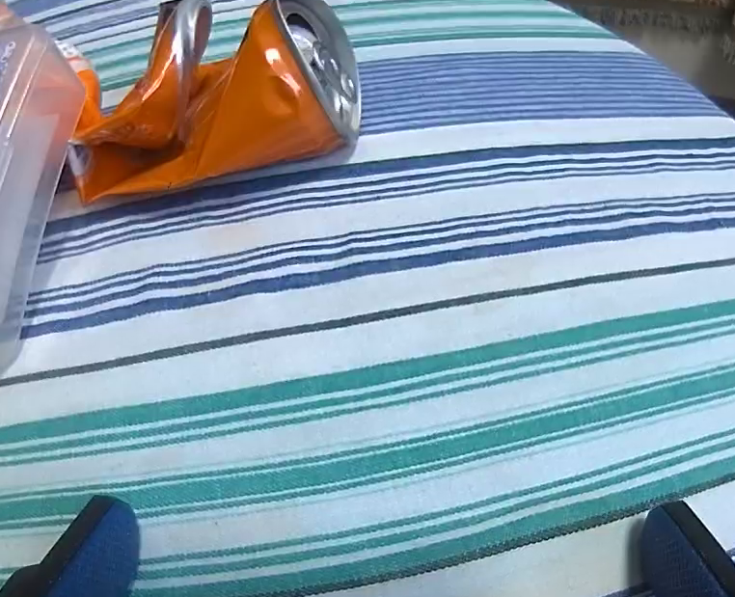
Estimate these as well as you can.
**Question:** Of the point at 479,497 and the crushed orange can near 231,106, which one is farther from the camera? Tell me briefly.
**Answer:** Looks like the crushed orange can near 231,106.

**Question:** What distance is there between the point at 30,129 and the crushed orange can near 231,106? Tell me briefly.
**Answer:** roughly 57 mm

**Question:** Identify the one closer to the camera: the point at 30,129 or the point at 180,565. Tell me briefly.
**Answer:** the point at 180,565

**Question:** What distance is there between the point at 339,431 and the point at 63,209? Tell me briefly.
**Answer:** Approximately 123 mm.

